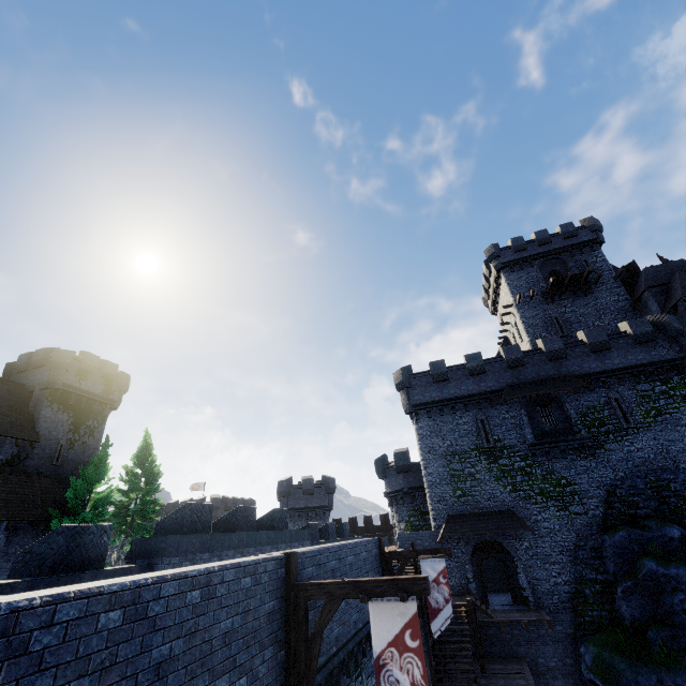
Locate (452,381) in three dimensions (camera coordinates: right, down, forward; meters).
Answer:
(9.26, 3.21, 28.91)

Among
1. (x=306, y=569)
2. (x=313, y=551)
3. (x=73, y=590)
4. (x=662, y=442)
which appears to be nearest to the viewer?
(x=73, y=590)

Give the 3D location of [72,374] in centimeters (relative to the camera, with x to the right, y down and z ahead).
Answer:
(-2524, 295, 3198)

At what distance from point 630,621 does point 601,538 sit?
3.87 metres

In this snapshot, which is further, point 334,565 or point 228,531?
point 228,531

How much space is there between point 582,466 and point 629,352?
943 centimetres

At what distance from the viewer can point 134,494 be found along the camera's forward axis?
3075cm

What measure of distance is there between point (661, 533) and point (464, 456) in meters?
11.3

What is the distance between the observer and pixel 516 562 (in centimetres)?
2259

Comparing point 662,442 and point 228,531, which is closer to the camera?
point 228,531

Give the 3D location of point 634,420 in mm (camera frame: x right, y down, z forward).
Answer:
(20376, 5441, 24016)

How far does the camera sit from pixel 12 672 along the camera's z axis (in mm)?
3314

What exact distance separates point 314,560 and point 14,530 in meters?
26.5

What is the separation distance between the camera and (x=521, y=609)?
2139 centimetres

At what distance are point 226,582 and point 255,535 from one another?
7.96 m

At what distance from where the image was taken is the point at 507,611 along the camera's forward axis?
69.5 ft

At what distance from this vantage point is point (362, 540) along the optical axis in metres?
14.5

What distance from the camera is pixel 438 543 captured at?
24.4 meters

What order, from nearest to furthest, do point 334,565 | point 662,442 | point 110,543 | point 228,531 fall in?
point 334,565, point 228,531, point 662,442, point 110,543

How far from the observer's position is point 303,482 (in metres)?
41.0

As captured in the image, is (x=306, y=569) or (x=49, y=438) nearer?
(x=306, y=569)

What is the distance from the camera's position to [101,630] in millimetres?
4137

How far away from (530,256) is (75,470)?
164ft
